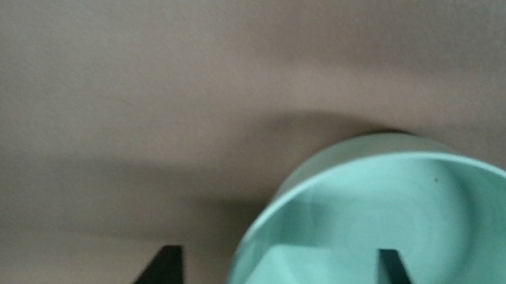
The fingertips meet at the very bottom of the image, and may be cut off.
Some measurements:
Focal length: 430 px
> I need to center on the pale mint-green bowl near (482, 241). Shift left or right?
right
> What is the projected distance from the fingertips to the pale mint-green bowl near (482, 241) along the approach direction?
1.8 cm
